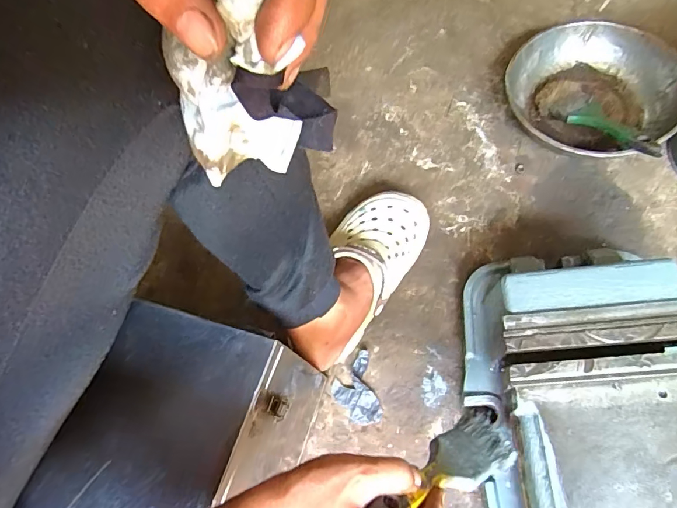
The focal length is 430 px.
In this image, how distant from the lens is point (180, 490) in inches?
13.63

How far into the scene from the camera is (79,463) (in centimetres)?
36.8

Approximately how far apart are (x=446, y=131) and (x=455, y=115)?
1.48 inches

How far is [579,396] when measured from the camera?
0.389m

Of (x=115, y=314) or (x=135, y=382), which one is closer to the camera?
(x=115, y=314)

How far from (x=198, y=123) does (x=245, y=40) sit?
6.6cm

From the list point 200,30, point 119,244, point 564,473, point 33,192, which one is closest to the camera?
point 200,30

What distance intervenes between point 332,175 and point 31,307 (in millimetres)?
516

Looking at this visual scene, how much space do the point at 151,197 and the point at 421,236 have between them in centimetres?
38.8

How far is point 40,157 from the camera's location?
0.223m

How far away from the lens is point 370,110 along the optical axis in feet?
2.512

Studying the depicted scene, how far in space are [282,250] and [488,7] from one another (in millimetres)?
735

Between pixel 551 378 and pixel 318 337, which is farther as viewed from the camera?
pixel 318 337

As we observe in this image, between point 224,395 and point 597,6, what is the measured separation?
89.9 centimetres

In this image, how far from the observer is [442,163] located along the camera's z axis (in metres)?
0.686

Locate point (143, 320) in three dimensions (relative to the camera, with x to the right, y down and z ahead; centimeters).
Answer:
(-17.8, 6.2, 40.7)

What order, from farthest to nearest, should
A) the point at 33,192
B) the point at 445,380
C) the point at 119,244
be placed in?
the point at 445,380, the point at 119,244, the point at 33,192

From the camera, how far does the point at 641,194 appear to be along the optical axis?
61.2cm

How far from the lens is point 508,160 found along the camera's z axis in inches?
26.08

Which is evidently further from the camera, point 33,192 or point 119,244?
point 119,244

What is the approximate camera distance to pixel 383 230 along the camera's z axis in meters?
0.591

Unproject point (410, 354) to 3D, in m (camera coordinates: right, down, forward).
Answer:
(0.097, 0.135, 0.571)

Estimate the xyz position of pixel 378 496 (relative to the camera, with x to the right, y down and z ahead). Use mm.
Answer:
(26, 157, 274)
